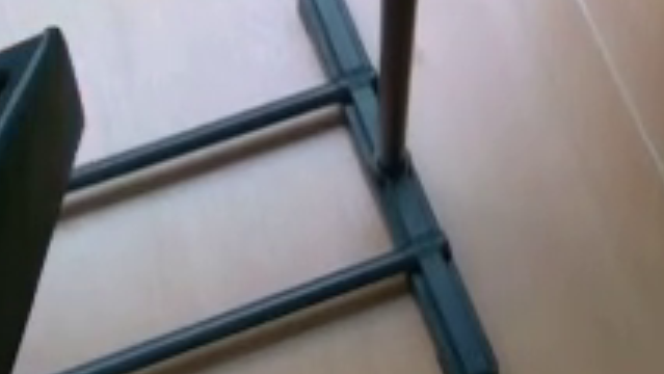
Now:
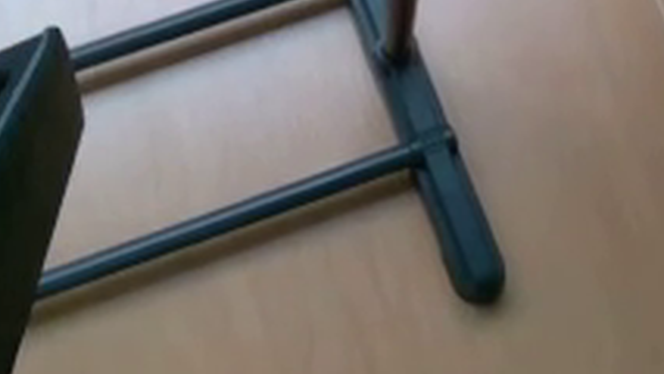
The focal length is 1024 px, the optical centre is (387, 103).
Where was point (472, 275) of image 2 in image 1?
out of view
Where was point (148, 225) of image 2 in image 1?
[155, 331]
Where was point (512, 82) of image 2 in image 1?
[500, 192]
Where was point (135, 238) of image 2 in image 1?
[142, 343]
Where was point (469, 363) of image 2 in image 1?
out of view
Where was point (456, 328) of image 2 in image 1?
out of view
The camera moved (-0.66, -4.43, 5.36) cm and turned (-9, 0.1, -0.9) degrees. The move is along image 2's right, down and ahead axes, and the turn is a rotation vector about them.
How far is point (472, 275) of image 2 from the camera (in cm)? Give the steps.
Same point in image 1: out of view, so can't triangulate
Depth by eye ~ 76.6 cm
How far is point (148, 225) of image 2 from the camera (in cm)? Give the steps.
Same point in image 1: (155, 331)
Lens distortion: small
Without the rotation = (155, 331) rotated by (9, -0.1, 0.9) degrees = (156, 163)
Disparity in y = 163 - 225 = -62 px
Pixels from centre = 163 - 103 = 60 px
Depth = (focal length * move down - pixels from centre * move ahead) / disparity = (1024 * (-4.43) - 60 * 5.36) / (-62) = (-4536.32 - 321.6) / (-62) = -4857.92 / (-62) = 78.4 cm
